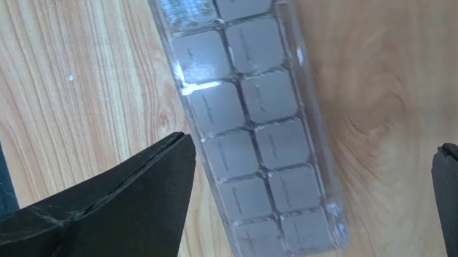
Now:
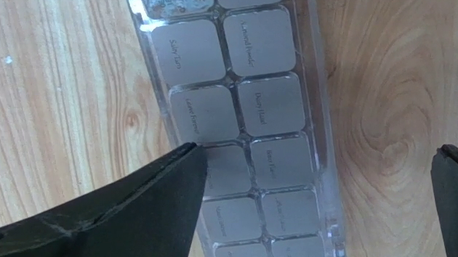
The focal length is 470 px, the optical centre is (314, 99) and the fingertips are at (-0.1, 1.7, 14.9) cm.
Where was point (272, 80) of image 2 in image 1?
[267, 75]
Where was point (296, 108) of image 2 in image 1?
[289, 97]
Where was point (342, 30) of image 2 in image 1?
[321, 33]
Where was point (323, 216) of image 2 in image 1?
[323, 193]
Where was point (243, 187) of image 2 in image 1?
[252, 169]
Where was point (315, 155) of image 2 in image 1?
[308, 137]
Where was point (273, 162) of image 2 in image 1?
[275, 145]
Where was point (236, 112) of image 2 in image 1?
[241, 103]
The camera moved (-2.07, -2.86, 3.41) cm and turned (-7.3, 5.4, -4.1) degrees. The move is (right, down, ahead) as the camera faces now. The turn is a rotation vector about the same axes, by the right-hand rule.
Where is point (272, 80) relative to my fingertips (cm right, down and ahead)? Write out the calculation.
In image 1: (267, 75)
Lens distortion: small
With the camera's turn undone = (267, 75) rotated by (7.3, -5.4, 4.1) degrees = (225, 8)
Shift in y = 8 − 80 = -72 px
Pixels from centre = 8 − 99 = -91 px
Depth = (focal length × move down − pixels from centre × move ahead) / shift = (470 × (-2.86) − (-91) × 3.41) / (-72) = (-1344.2 − (-310.31)) / (-72) = -1033.89 / (-72) = 14.4 cm
Right of the camera = (x − centre x) × depth / focal length = (272 − 314) × 14.4 / 470 = -1.3 cm
Down from the camera = (y − centre y) × depth / focal length = (80 − 99) × 14.4 / 470 = -0.6 cm
From the fingertips = (right, down, depth) − fingertips = (-1.3, -0.6, 14.4) − (-0.1, 1.7, 14.9) = (-1.2, -2.3, -0.5) cm
If I closed now, would that point be between the fingertips? no
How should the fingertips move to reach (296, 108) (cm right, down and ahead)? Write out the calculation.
In image 1: (289, 97)
Lens distortion: small
With the camera's turn undone = (289, 97) rotated by (7.3, -5.4, 4.1) degrees = (246, 33)
Shift in y = 33 − 108 = -75 px
Pixels from centre = 33 − 99 = -66 px
Depth = (focal length × move down − pixels from centre × move ahead) / shift = (470 × (-2.86) − (-66) × 3.41) / (-75) = (-1344.2 − (-225.06)) / (-75) = -1119.14 / (-75) = 14.9 cm
Right of the camera = (x − centre x) × depth / focal length = (296 − 314) × 14.9 / 470 = -0.6 cm
Down from the camera = (y − centre y) × depth / focal length = (108 − 99) × 14.9 / 470 = 0.3 cm
From the fingertips = (right, down, depth) − fingertips = (-0.6, 0.3, 14.9) − (-0.1, 1.7, 14.9) = (-0.5, -1.4, 0.0) cm
If I closed now, would that point be between the fingertips? maybe
